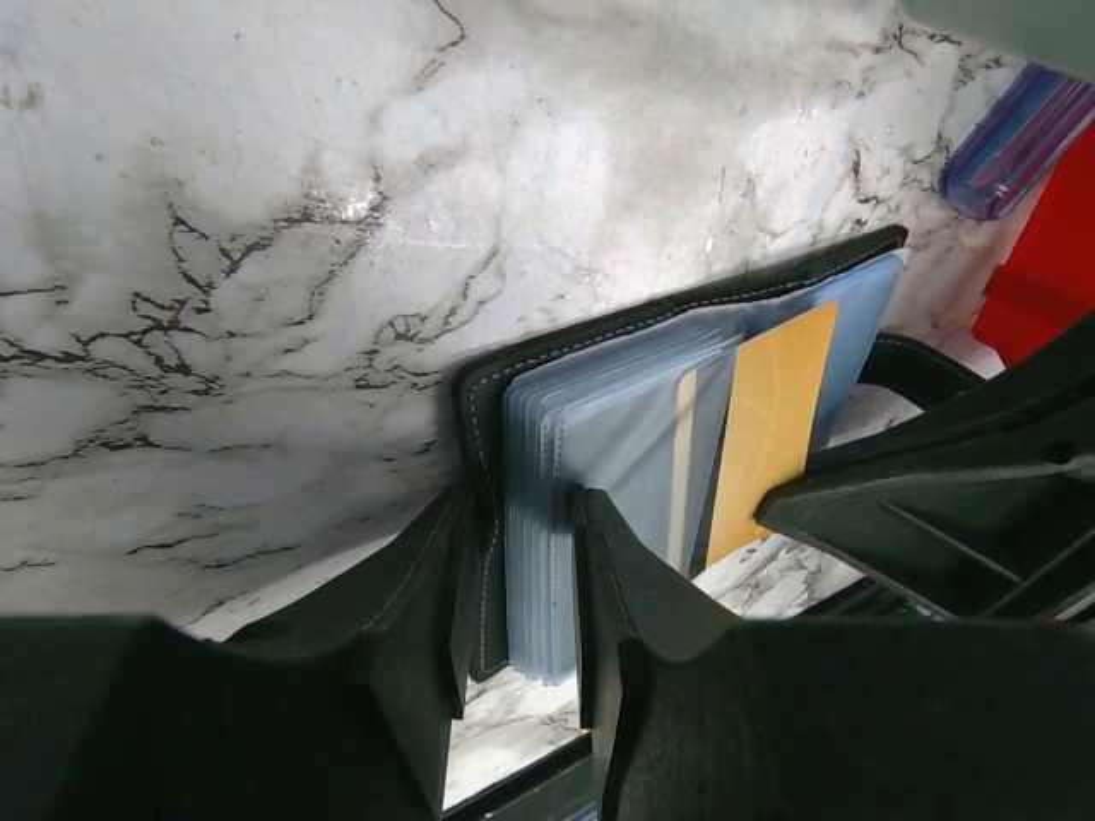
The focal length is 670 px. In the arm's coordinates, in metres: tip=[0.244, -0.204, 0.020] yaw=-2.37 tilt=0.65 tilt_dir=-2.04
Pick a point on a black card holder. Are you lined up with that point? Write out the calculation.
Black card holder: pixel (481, 383)
Going straight down, the gripper lands at: (522, 503)
Error right in the picture ≈ -0.004 m
Error up in the picture ≈ 0.030 m
Picture right, in the arm's axes = (cos(yaw), sin(yaw)) = (cos(-2.37), sin(-2.37)) = (-0.717, -0.697)
Picture up, in the arm's axes = (-sin(yaw), cos(yaw)) = (0.697, -0.717)
Move = error right × picture right + error up × picture up = -0.004 × (-0.717, -0.697) + 0.030 × (0.697, -0.717) = (0.024, -0.019) m
New position = tip + move = (0.244, -0.204) + (0.024, -0.019) = (0.268, -0.223) m
Length of the move = √(0.024² + (-0.019)²) = 0.031 m
Lined up (within 0.02 m)? 0.031 ≥ 0.02, so no
